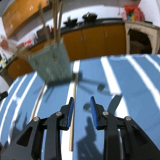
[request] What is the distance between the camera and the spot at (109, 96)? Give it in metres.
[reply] Around 0.195 metres.
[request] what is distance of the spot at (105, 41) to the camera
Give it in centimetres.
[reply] Around 117.5 centimetres.
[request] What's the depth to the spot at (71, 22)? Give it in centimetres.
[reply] Around 113.0 centimetres.
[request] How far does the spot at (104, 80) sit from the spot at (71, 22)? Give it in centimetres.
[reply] Around 142.5 centimetres.
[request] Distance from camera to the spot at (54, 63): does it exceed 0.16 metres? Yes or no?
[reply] Yes.
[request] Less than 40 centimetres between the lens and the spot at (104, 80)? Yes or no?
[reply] Yes.
